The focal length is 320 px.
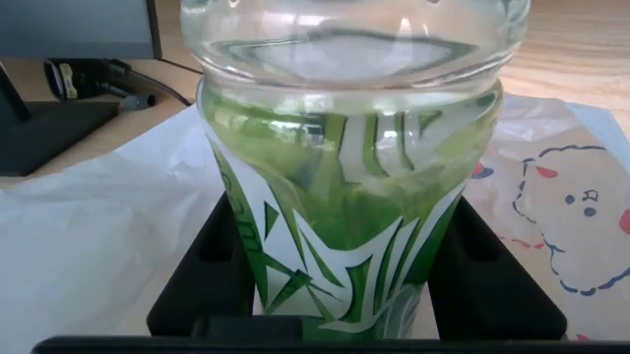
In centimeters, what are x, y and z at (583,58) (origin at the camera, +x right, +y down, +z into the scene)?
(25.3, -11.1, 30.0)

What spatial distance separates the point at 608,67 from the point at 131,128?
53.6 cm

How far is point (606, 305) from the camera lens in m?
0.140

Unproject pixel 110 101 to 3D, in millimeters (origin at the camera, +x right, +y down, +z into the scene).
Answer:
(-316, -117, 499)

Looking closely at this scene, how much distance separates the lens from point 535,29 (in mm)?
301

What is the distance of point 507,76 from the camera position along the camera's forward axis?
0.332m

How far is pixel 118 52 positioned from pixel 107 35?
0.057ft

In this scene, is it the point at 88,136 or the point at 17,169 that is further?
the point at 88,136

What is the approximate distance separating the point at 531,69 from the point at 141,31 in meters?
0.388

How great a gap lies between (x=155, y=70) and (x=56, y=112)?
5.74 inches

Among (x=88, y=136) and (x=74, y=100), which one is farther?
(x=74, y=100)

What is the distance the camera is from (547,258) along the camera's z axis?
0.167 meters

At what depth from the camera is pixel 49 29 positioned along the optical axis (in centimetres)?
32.1

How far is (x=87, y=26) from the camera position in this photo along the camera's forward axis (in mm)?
316

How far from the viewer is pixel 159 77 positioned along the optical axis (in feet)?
1.646

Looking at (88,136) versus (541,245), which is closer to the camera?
(541,245)

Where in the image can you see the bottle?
(349,187)

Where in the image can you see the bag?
(98, 226)

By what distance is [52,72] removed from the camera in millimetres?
495
